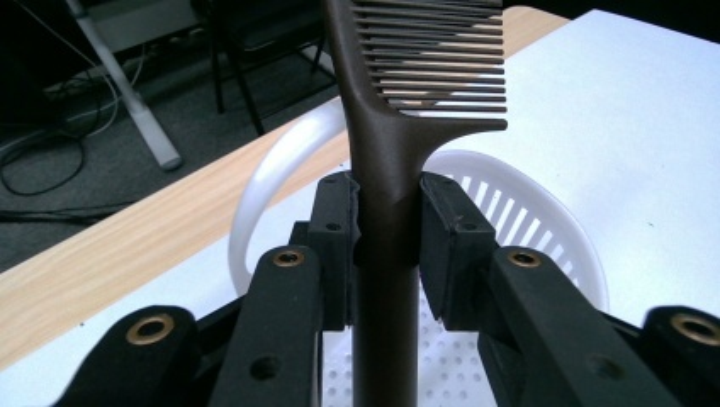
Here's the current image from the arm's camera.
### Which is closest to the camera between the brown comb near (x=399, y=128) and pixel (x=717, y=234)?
The brown comb near (x=399, y=128).

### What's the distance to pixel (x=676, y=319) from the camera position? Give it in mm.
About 63 mm.

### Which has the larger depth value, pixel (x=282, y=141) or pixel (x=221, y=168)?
Pixel (x=221, y=168).

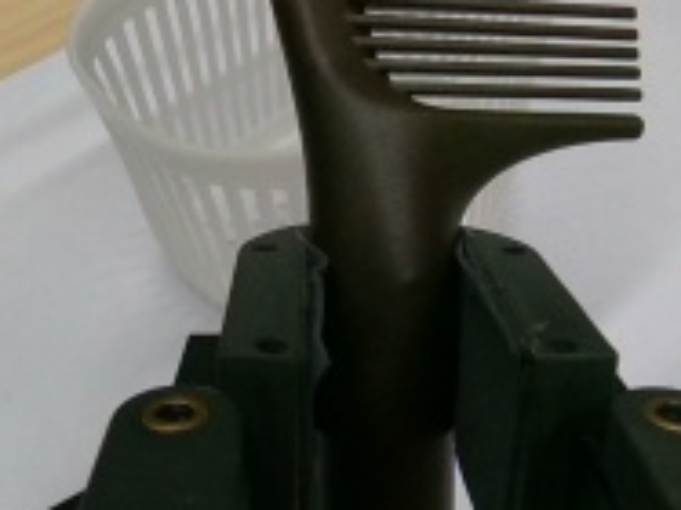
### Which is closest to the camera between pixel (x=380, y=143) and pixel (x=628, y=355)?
Pixel (x=380, y=143).

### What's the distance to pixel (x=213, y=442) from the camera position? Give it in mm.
About 68 mm.

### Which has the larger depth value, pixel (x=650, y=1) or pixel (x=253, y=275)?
Pixel (x=650, y=1).

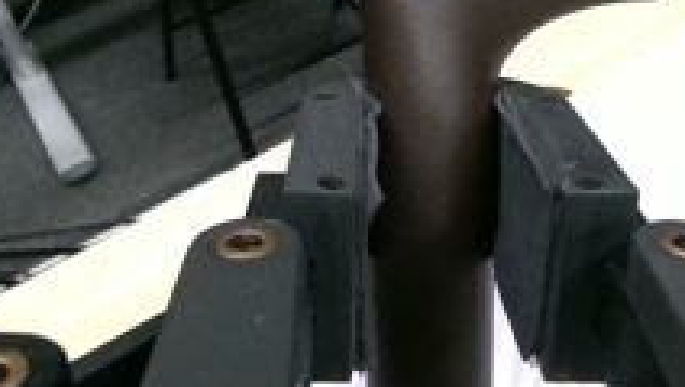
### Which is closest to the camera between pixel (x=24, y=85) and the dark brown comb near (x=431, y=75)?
The dark brown comb near (x=431, y=75).

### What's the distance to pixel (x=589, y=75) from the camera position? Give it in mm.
About 395 mm.

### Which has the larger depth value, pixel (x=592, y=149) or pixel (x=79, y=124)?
Pixel (x=79, y=124).

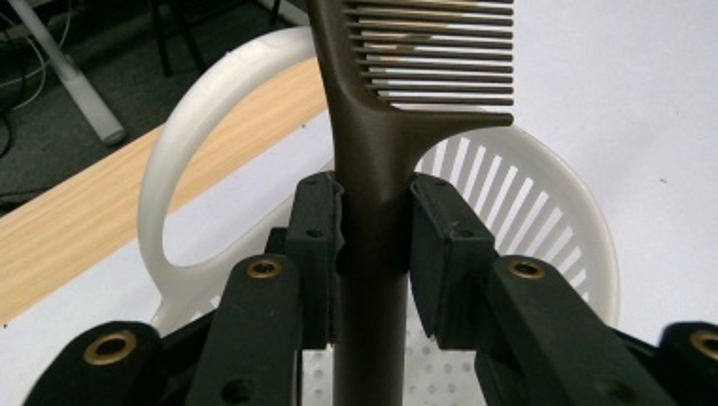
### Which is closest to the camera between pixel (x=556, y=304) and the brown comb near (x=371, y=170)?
Pixel (x=556, y=304).

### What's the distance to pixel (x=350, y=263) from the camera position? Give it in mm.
About 101 mm.

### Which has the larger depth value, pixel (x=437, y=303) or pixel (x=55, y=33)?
Pixel (x=55, y=33).

